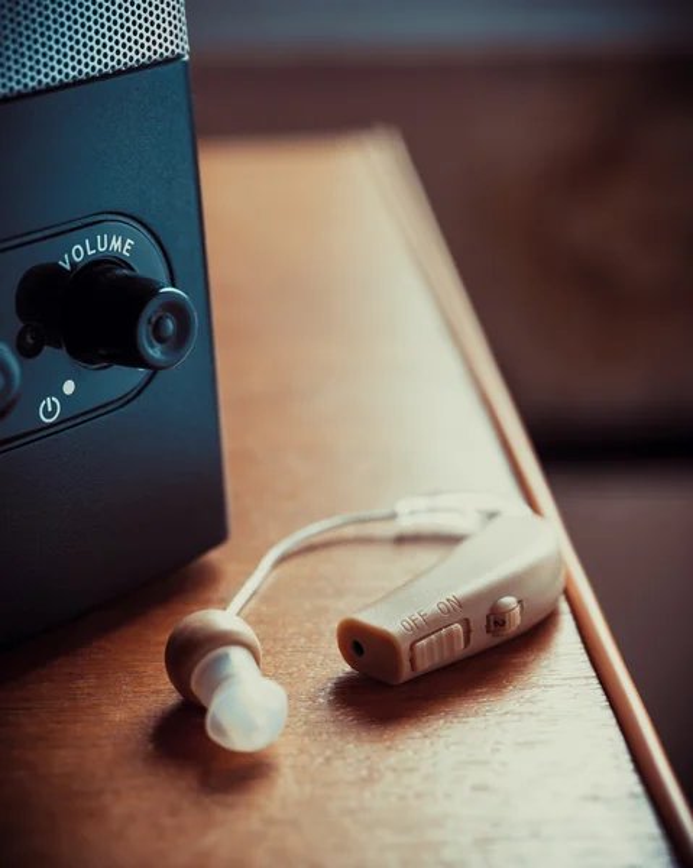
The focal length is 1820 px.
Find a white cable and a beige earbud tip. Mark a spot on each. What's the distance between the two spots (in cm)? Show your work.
White cable: at (407, 518), depth ~ 34.2 cm
Beige earbud tip: at (203, 644), depth ~ 28.3 cm
Difference across the image ~ 3.8 cm
Depth difference = 34.2 - 28.3 = 5.9 cm
Distance = sqrt(difference across the image**2 + depth difference**2) = sqrt(3.8**2 + 5.9**2) = 7.0 cm
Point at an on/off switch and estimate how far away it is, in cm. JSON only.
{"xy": [440, 647], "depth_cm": 29.2}
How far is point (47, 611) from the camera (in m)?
0.30
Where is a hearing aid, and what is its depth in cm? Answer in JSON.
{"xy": [391, 622], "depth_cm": 29.0}
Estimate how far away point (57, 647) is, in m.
0.31
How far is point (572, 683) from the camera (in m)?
0.29
